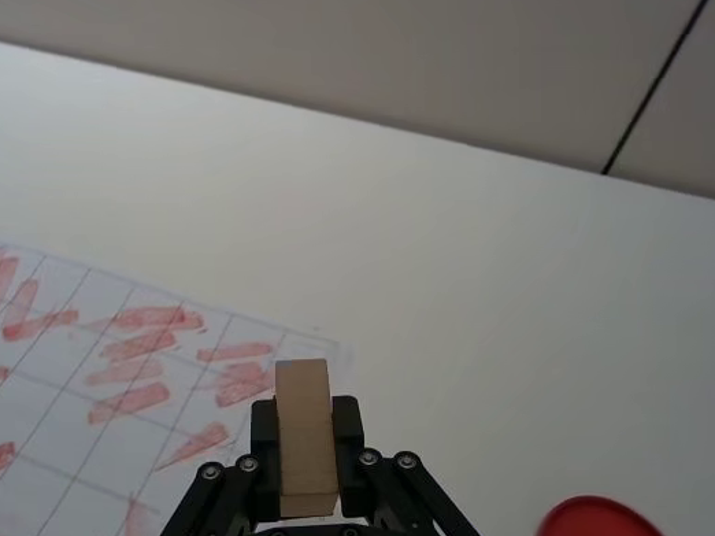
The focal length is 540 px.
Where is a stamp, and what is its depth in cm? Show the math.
Position in the image: (303, 437)
Edges: (302, 359), (310, 516)
Span in the image = sqrt((310 - 302)^2 + (516 - 359)^2) = 157 px
True span: about 4.6 cm
Depth = focal length * true span / span in the image = 540 * 4.6 / 157 = 15.8 cm
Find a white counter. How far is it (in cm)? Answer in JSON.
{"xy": [429, 247], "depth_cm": 35.4}
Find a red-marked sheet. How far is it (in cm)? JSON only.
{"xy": [59, 359], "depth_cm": 30.9}
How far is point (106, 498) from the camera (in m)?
0.27
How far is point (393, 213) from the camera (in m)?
0.37
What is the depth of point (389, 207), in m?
0.38
